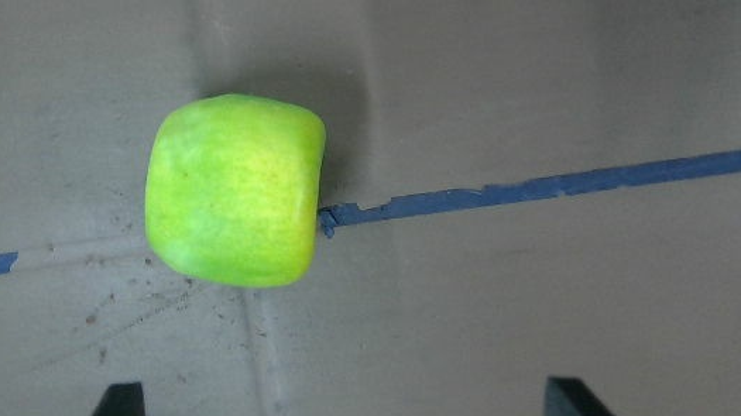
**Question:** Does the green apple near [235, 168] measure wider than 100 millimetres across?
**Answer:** Nope

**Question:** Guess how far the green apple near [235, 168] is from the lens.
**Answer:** ~234 millimetres

